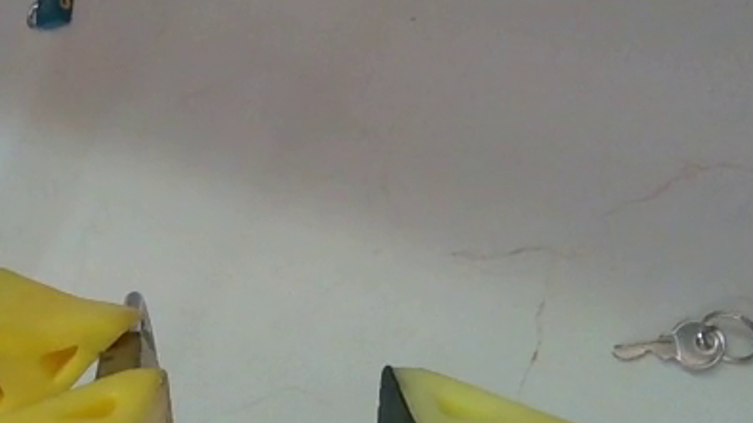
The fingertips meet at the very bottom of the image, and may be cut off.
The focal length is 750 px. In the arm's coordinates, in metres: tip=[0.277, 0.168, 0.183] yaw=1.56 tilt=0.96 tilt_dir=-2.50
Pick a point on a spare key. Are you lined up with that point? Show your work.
Spare key: pixel (700, 342)
Spot straight below the gripper: (653, 363)
Gap right in the image ≈ 0.014 m
Gap up in the image ≈ 0.007 m
Image right, in the arm's axes = (cos(yaw), sin(yaw)) = (cos(1.56), sin(1.56)) = (0.011, 1.000)
Image up, in the arm's axes = (-sin(yaw), cos(yaw)) = (-1.000, 0.011)
Move = gap right × image right + gap up × image up = 0.014 × (0.011, 1.000) + 0.007 × (-1.000, 0.011) = (-0.007, 0.014) m
Goal = tip + move = (0.277, 0.168) + (-0.007, 0.014) = (0.270, 0.182) m
Length of the move = √((-0.007)² + 0.014²) = 0.016 m
Lined up (within 0.02 m)? 0.016 < 0.02, so yes
